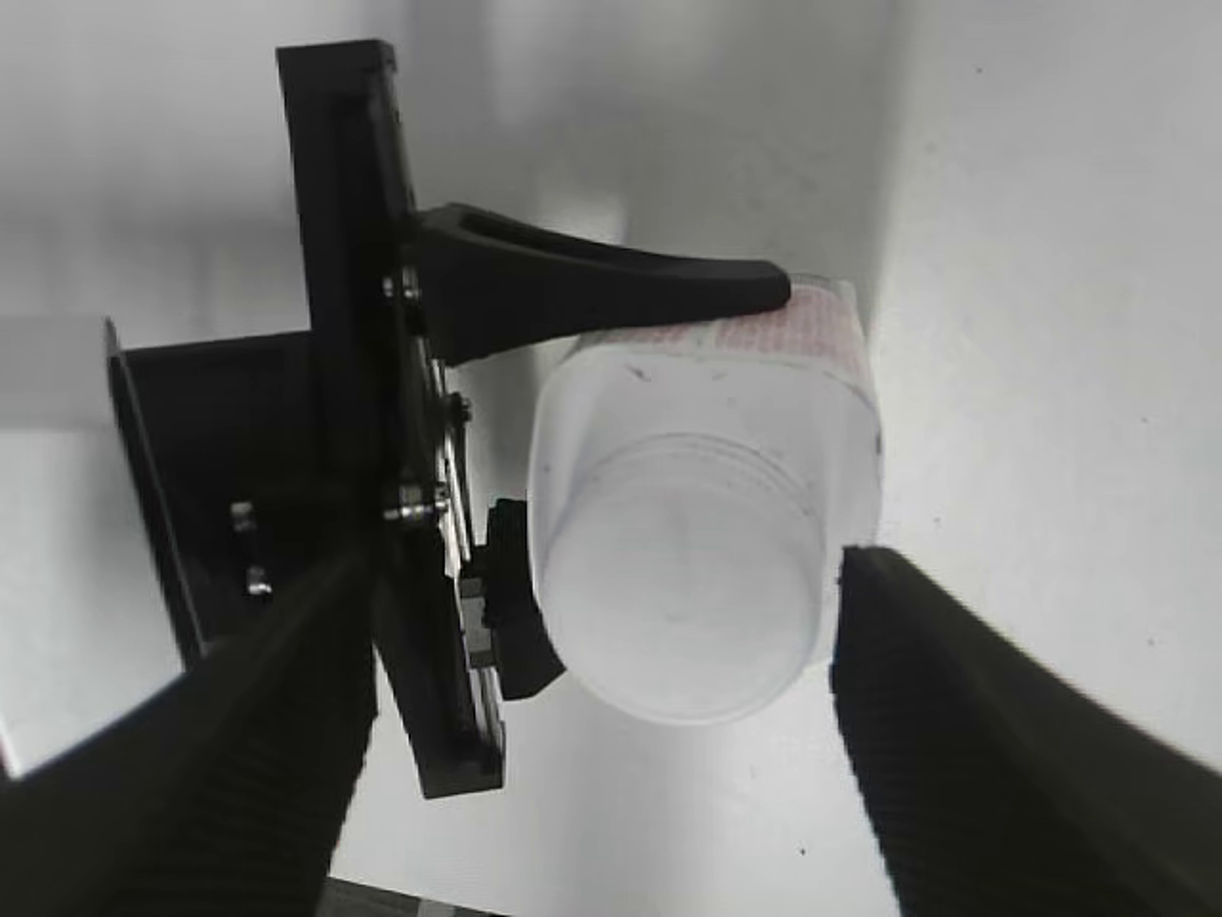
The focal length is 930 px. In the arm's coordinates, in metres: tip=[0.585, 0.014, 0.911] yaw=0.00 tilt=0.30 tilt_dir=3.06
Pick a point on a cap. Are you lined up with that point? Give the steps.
Cap: pixel (680, 593)
Spot straight below the gripper: (616, 600)
Error right in the image ≈ 0.009 m
Error up in the image ≈ 0.002 m
Image right, in the arm's axes = (cos(yaw), sin(yaw)) = (cos(0.00), sin(0.00)) = (1.000, 0.000)
Image up, in the arm's axes = (-sin(yaw), cos(yaw)) = (0.000, 1.000)
Move = error right × image right + error up × image up = 0.009 × (1.000, 0.000) + 0.002 × (0.000, 1.000) = (0.009, 0.002) m
Goal = tip + move = (0.585, 0.014) + (0.009, 0.002) = (0.594, 0.016) m
Length of the move = √(0.009² + 0.002²) = 0.009 m
Lined up (within 0.02 m)? 0.009 < 0.02, so yes
